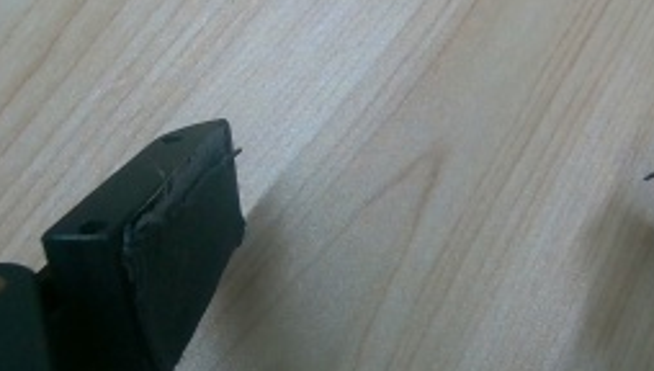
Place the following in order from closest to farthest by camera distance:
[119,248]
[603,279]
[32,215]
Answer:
[119,248]
[603,279]
[32,215]

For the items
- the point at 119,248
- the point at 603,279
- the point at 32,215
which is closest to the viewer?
the point at 119,248

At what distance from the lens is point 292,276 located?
0.102 meters

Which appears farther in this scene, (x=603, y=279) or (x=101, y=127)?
(x=101, y=127)

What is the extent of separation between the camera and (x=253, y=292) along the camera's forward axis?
10.3 cm

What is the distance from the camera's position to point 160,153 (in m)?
0.082

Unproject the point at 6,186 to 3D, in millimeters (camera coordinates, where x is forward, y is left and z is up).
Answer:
(117, 61, 0)

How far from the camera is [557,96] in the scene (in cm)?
10.9

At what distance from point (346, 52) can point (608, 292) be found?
2.78 inches

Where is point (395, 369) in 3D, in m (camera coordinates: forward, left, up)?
(0.094, -0.012, -0.031)

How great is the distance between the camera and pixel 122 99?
4.80 inches

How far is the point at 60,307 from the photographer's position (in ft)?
0.221

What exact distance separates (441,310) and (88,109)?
0.082 meters

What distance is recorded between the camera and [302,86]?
0.117 meters

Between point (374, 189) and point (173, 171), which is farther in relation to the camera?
point (374, 189)

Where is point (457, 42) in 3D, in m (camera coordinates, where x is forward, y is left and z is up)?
(0.117, -0.028, 0.031)

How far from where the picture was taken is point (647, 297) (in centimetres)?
9.2

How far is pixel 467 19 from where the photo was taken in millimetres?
119

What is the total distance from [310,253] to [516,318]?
0.126ft

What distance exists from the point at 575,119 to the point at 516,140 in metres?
0.013
